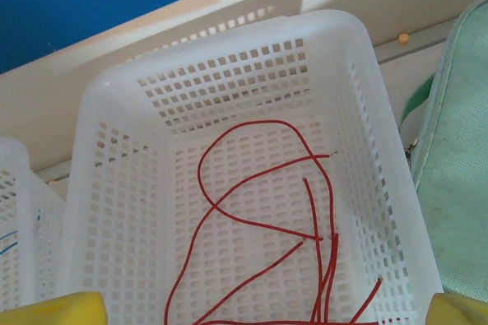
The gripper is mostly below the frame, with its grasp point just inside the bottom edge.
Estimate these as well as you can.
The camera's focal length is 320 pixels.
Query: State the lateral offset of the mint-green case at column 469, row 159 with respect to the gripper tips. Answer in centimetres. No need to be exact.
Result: 14 cm right
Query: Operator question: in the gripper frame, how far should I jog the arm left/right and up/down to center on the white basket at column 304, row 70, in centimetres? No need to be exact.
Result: 4 cm right and 4 cm up
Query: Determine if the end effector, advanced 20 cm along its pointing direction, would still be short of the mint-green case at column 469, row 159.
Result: no
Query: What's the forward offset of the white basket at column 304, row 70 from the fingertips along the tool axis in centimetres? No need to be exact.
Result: 27 cm
